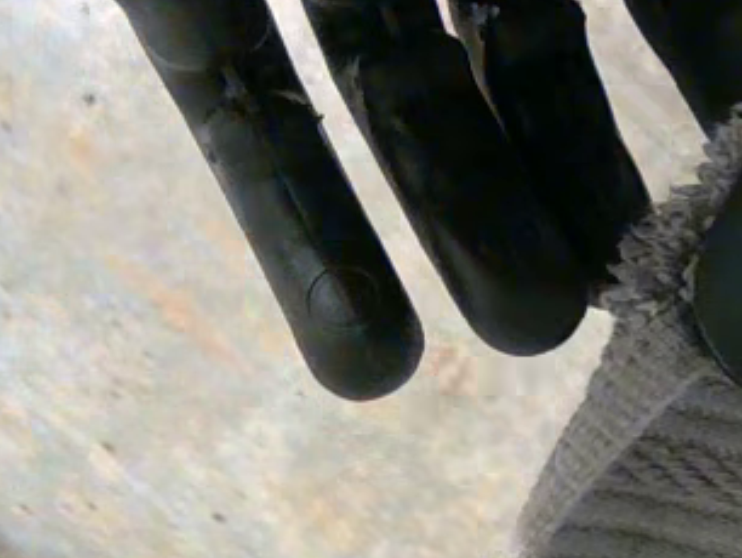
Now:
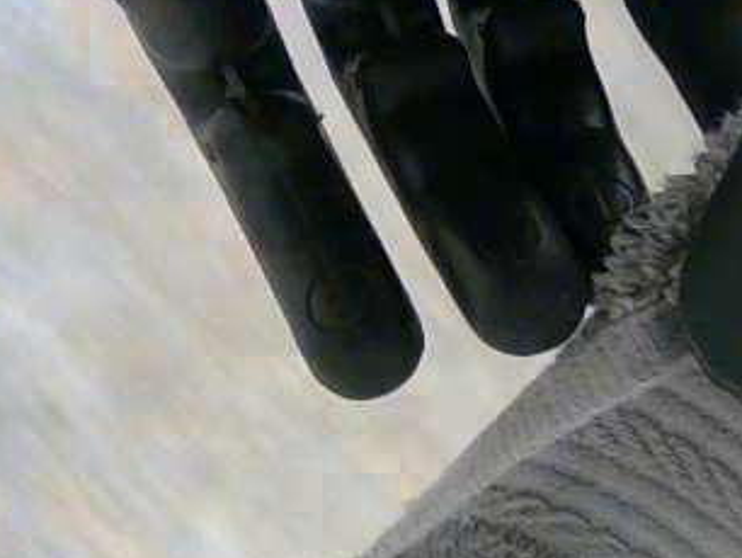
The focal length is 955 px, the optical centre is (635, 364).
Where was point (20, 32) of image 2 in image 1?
[318, 414]
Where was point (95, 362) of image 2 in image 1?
out of view
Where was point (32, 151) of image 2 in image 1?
[346, 496]
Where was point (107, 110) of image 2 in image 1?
[389, 450]
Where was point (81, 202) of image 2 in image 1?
[387, 522]
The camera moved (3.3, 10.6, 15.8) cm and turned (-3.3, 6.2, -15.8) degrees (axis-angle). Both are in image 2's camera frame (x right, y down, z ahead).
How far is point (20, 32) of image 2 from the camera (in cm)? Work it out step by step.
In image 1: (318, 414)
Lens distortion: too large to triangulate
Depth ≈ 52.5 cm
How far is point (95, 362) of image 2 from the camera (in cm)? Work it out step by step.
In image 1: out of view, so can't triangulate
Depth ≈ 54.8 cm
